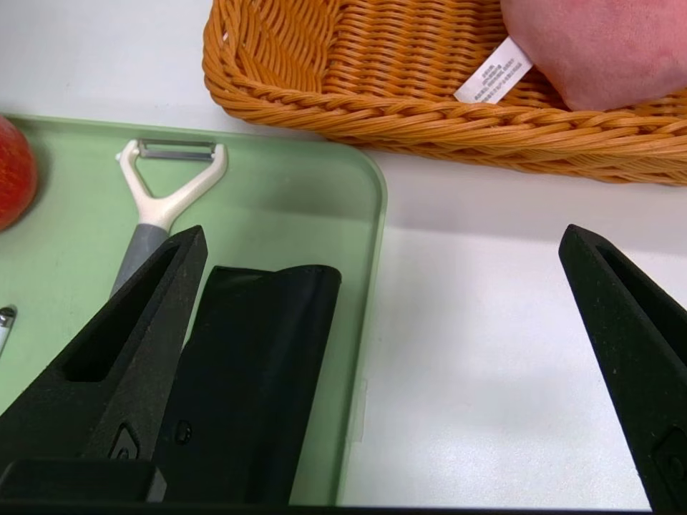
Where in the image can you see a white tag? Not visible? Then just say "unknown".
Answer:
[494, 69]
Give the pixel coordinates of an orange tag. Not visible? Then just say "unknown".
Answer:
unknown
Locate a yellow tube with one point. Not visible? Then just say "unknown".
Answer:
unknown
